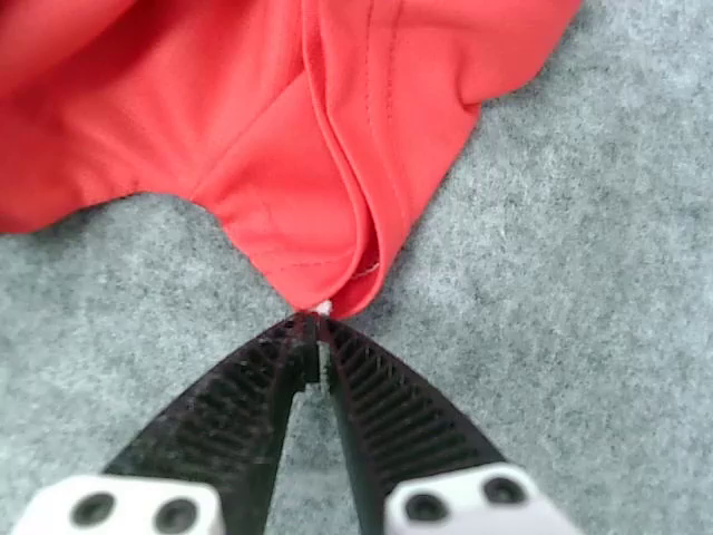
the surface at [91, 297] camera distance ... 13 cm.
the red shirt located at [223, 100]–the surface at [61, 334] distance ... 7 cm.
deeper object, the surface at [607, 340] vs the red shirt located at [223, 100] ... The surface at [607, 340].
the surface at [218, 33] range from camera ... 13 cm.
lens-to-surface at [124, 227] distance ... 13 cm.
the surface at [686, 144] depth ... 15 cm.
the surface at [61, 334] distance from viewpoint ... 13 cm.
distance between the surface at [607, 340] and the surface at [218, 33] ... 14 cm.
